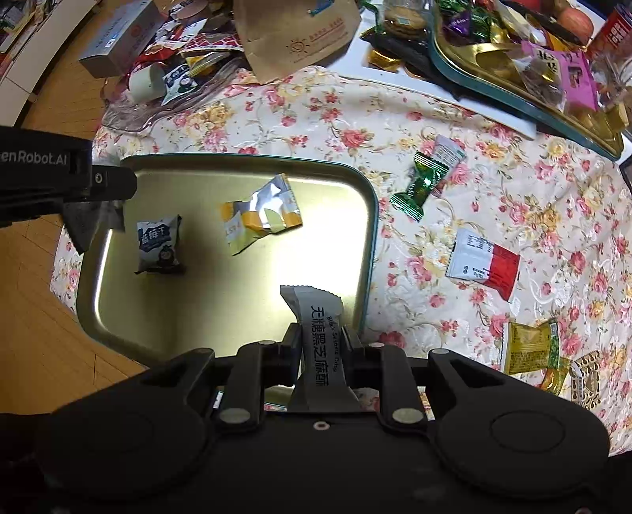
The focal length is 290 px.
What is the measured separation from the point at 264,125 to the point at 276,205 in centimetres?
9.7

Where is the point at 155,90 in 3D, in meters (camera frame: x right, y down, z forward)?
(-0.205, -0.207, 0.273)

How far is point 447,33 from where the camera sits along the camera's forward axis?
0.687ft

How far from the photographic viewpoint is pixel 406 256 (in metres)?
0.258

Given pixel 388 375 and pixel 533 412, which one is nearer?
pixel 533 412

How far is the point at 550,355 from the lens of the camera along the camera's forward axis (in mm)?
213

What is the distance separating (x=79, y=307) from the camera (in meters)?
0.246

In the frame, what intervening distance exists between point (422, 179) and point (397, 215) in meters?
0.041

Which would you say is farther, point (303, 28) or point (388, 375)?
point (303, 28)

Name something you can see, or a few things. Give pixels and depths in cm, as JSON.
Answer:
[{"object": "gold tin tray", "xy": [367, 237], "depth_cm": 25.9}, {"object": "grey black-sesame crisp packet", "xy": [320, 336], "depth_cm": 12.9}]

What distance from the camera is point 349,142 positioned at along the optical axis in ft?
0.901

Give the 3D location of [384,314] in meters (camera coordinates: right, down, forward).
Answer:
(0.054, 0.048, 0.253)

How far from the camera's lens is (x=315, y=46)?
261 millimetres

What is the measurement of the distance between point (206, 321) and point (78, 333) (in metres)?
0.813

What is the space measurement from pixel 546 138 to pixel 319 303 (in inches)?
12.27

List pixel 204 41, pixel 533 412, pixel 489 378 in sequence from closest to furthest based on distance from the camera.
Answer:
pixel 533 412
pixel 489 378
pixel 204 41

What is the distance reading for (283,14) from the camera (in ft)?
0.738

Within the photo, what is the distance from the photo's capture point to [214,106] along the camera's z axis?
0.880 feet
